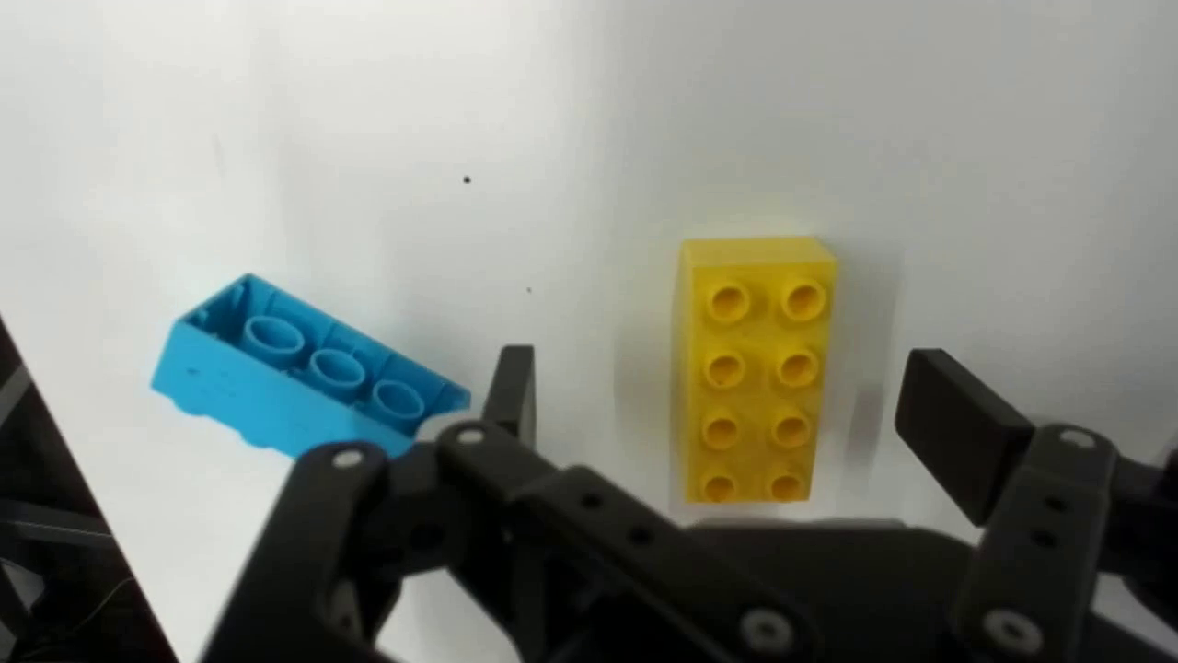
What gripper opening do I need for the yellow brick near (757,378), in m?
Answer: Probably around 0.033 m.
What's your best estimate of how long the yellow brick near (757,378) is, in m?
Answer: Around 0.066 m, longest side.
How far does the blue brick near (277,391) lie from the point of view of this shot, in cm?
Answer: About 14.9 cm.
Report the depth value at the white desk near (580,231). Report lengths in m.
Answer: 0.165 m or so.
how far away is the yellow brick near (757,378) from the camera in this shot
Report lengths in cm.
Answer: Roughly 15.6 cm.
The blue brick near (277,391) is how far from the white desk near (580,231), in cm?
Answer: About 7.8 cm.
